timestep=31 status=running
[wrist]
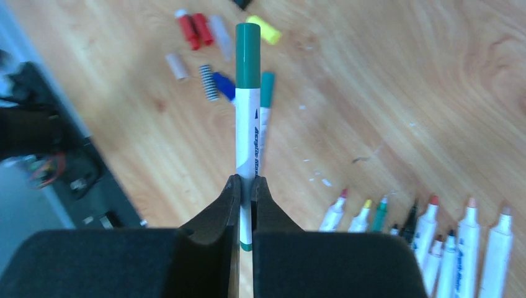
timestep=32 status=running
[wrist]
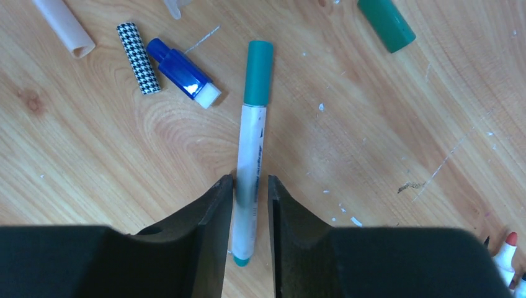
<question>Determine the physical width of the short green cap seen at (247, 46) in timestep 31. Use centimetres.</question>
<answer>1.2 cm.</answer>
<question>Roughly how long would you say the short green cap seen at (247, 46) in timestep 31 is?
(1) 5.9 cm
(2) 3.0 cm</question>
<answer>2</answer>
